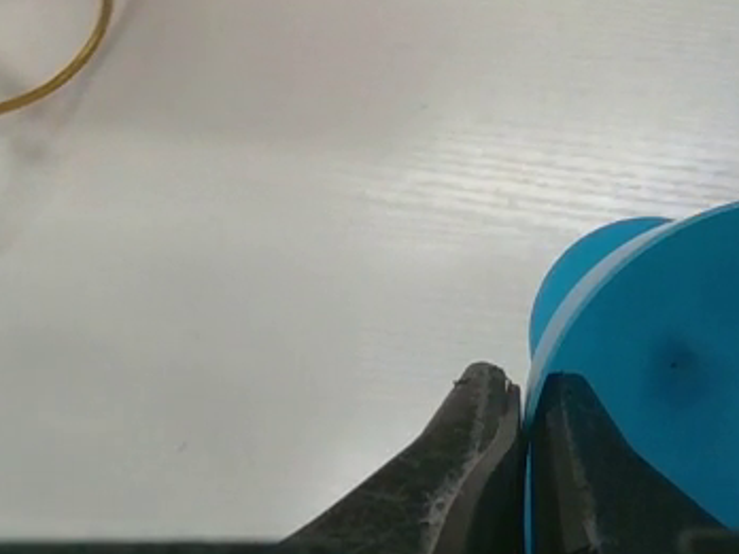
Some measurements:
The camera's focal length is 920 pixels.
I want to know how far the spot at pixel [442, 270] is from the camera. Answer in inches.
15 in
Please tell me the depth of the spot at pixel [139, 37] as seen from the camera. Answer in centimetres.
46 cm
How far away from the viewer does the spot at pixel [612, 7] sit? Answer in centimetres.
36 cm
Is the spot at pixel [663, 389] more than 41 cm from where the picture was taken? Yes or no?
no
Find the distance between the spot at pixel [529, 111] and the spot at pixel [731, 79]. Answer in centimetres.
8 cm
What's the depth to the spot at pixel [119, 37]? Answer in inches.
18 in
